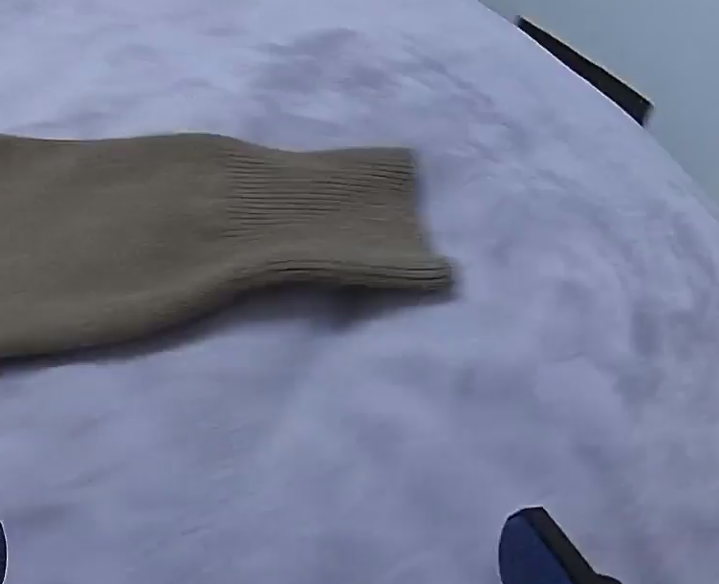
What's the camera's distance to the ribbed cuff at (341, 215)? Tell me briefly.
Looks like 216 mm.
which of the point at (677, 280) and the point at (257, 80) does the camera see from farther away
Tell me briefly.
The more distant is the point at (257, 80).
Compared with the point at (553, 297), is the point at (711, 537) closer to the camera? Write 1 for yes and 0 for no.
1
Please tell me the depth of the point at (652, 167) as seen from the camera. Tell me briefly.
It's about 281 mm away.
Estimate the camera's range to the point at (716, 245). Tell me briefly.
The depth is 247 mm.
